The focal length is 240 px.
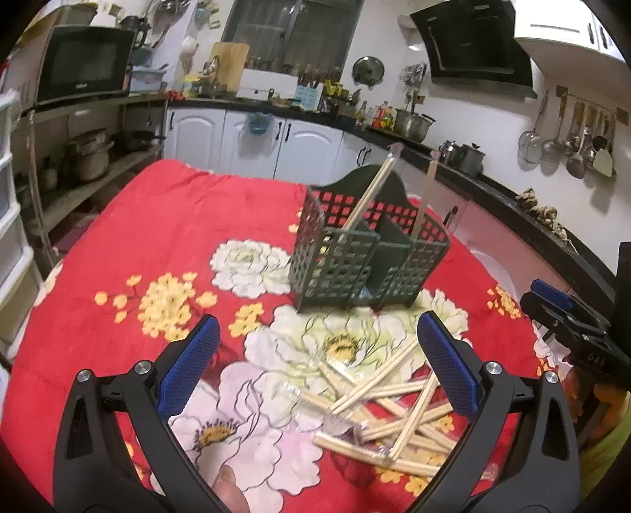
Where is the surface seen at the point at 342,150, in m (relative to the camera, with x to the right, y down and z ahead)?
(0.188, -0.697, 1.569)

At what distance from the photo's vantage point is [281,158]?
5.262 feet

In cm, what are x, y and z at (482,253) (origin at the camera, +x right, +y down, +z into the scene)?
(44.5, 0.5, 53.9)

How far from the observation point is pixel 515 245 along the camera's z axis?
1.421ft

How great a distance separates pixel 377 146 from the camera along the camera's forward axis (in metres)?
1.135

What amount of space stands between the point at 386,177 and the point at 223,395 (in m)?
0.275

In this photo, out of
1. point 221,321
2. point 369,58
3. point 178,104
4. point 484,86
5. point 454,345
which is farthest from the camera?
point 369,58

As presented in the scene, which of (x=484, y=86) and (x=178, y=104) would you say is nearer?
(x=484, y=86)

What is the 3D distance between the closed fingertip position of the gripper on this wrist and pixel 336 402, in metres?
0.099

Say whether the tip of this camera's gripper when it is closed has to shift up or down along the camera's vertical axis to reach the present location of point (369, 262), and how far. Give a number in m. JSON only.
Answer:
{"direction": "up", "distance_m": 0.022}

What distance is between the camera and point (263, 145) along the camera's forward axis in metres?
1.523

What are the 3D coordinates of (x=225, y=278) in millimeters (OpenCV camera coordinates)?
(-107, 32, 276)

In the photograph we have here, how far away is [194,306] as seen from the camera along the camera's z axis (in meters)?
0.231

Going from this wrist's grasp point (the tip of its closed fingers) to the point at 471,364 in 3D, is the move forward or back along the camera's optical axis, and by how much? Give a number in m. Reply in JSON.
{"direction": "back", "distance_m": 0.063}

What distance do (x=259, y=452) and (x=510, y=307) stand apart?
19.82 inches

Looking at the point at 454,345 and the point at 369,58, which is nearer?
the point at 454,345

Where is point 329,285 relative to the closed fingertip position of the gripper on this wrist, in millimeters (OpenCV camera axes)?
(15, 3, 132)

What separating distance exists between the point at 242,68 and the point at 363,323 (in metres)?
2.194

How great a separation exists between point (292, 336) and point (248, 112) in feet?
5.137

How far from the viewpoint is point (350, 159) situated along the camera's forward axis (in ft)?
4.754

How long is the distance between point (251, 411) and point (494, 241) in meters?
0.632

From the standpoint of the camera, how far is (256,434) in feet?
0.465

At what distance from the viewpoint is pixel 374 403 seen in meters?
0.189

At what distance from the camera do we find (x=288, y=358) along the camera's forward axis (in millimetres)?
209

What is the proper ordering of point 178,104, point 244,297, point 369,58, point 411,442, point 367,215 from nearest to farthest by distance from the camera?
point 411,442, point 244,297, point 367,215, point 178,104, point 369,58

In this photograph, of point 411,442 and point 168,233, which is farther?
point 168,233

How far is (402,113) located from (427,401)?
1500 millimetres
